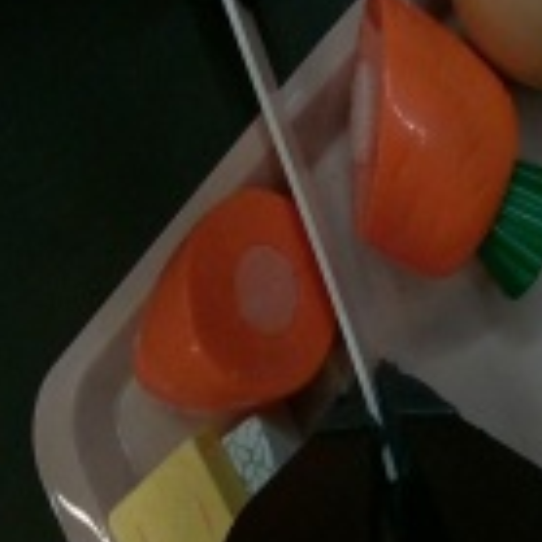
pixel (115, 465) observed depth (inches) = 6.8
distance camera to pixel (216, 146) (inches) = 6.6
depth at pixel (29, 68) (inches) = 7.4
